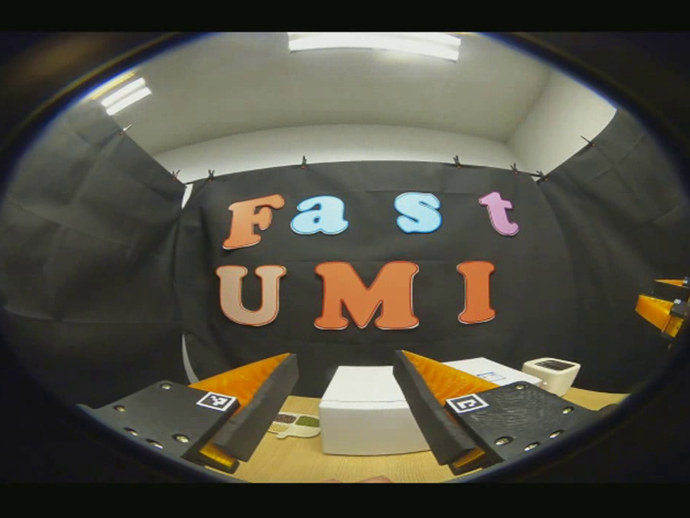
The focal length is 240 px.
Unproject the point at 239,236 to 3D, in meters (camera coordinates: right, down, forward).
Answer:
(-0.411, -0.100, 0.852)

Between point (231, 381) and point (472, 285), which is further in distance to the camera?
point (472, 285)

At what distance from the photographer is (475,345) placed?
2.188ft

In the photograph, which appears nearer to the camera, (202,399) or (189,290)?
(202,399)

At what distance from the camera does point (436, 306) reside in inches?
29.87

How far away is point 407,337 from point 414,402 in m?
0.718

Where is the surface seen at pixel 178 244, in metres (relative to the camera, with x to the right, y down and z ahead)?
(-0.743, -0.080, 0.862)

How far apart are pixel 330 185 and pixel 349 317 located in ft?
1.826

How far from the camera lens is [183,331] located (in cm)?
82.4

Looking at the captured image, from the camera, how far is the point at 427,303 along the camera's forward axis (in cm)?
76.6

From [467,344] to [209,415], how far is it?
82.8 cm

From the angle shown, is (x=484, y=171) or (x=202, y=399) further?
(x=484, y=171)

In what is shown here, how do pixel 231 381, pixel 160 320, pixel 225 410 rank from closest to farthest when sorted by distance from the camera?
pixel 225 410 < pixel 231 381 < pixel 160 320

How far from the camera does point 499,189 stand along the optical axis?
0.839m

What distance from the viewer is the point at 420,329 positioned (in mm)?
746

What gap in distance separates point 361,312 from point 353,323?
0.051 metres

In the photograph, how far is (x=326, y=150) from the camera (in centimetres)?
131.9

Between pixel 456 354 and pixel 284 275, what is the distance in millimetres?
680

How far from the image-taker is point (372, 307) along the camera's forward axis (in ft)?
2.517

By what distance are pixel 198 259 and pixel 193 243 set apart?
0.291 ft

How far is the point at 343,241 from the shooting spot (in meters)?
0.825

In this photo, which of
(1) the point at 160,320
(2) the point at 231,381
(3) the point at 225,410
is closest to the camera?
(3) the point at 225,410

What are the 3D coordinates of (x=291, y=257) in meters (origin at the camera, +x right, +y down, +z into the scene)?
(-0.189, -0.006, 0.823)
